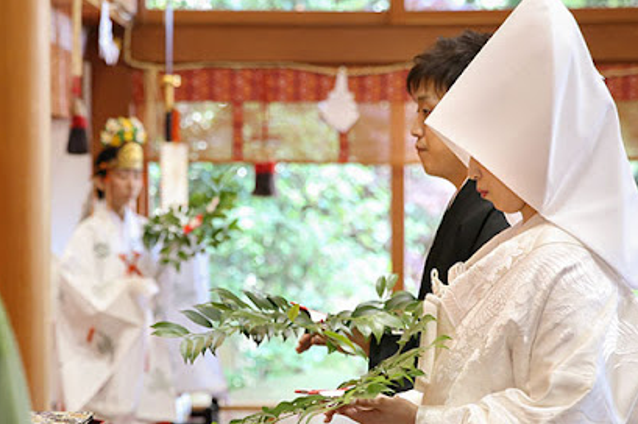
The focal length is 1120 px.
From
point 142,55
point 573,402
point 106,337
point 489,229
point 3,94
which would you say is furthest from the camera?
point 142,55

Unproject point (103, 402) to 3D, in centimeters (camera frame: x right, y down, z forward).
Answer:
(-91, 81, 465)

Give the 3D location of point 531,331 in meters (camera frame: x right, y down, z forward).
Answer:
(0.34, 0.19, 1.79)

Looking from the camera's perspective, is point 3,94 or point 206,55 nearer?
point 3,94

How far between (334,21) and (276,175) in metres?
0.89

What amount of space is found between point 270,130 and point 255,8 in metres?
0.68

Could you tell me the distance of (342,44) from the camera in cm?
611

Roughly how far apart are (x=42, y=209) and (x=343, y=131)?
2.52 m

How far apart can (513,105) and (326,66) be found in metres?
4.31

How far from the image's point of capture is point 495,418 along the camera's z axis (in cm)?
177

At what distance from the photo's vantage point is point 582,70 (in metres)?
1.89

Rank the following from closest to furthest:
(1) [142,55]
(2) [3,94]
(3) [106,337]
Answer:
(2) [3,94], (3) [106,337], (1) [142,55]

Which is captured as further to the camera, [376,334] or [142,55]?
[142,55]

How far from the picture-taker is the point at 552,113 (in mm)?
1836

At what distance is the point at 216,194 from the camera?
4931mm

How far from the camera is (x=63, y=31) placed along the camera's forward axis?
522cm

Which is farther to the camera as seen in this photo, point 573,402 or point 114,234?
point 114,234

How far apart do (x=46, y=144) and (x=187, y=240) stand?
3.75ft

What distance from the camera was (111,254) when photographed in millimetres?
4797

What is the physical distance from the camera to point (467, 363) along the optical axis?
1838mm

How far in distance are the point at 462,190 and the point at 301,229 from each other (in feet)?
12.7

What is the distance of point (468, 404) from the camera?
1.82 m

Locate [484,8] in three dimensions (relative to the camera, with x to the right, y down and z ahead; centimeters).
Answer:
(89, -110, 614)
